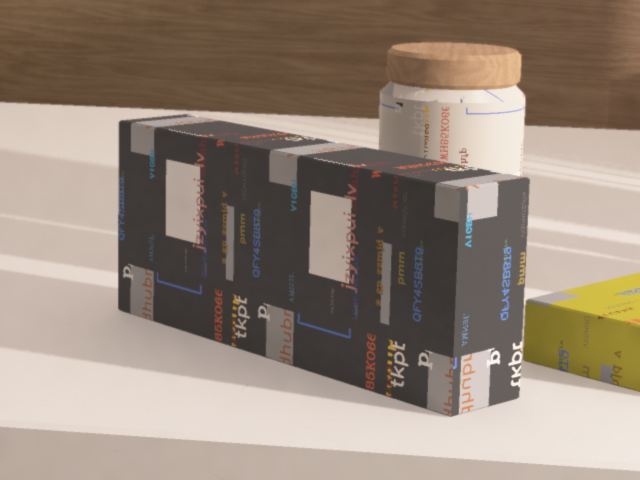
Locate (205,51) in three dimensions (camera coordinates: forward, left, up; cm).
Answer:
(385.9, 24.2, 39.8)

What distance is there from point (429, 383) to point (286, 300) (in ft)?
0.267

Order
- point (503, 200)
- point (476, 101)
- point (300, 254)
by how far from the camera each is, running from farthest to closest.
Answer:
point (476, 101)
point (300, 254)
point (503, 200)

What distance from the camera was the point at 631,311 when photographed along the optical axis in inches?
28.58

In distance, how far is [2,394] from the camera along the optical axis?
0.686 metres

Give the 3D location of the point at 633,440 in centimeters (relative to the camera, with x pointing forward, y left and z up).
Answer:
(64.9, -11.2, -7.1)

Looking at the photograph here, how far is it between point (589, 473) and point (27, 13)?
11.603ft

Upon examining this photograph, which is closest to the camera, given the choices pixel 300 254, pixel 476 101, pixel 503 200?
pixel 503 200

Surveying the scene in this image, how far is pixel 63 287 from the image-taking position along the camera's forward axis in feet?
2.809

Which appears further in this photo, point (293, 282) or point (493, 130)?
point (493, 130)

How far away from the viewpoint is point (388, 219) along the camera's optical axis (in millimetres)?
681

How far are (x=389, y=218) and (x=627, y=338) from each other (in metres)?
0.108

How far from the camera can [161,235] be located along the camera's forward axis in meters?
0.785

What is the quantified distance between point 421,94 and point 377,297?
0.135 m

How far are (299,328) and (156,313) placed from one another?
0.093 m

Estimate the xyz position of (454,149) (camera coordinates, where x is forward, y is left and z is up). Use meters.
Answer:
(0.792, -0.058, 0.039)

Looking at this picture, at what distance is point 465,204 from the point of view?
656 millimetres

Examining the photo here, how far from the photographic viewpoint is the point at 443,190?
25.93 inches

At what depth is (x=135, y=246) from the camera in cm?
79.9

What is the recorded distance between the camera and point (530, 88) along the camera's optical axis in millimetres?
3562

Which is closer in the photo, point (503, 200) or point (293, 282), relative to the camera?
point (503, 200)

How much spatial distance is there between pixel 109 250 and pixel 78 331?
164 millimetres
